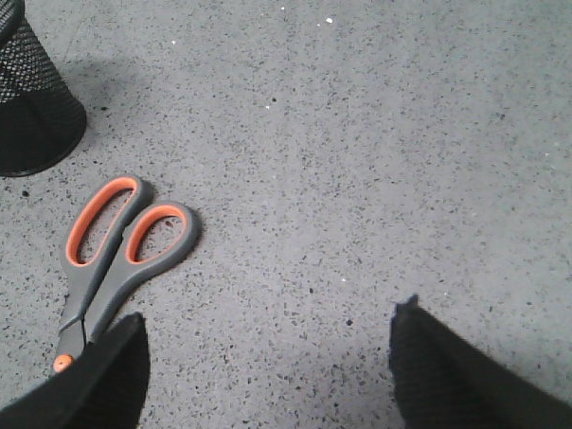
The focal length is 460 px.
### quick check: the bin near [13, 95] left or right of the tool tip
Left, no doubt.

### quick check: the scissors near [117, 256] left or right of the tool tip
Left, no doubt.

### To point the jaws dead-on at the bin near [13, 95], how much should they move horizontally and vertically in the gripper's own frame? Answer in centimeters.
The sideways and vertical offset from the gripper's axis to the bin near [13, 95] is 15.3 cm to the left and 4.1 cm up.

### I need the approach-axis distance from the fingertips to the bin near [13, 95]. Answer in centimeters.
19.2 cm from the fingertips.

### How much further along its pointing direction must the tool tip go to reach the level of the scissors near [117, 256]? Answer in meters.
Roughly 0.149 m ahead of the tips.

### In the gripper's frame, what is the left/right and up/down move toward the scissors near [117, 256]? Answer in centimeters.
You'd move 8.9 cm to the left and 4.5 cm down.

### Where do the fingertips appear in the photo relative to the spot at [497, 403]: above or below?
The fingertips appear above the spot at [497, 403] in the photo.

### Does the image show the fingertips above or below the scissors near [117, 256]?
In the image, the fingertips are below the scissors near [117, 256].

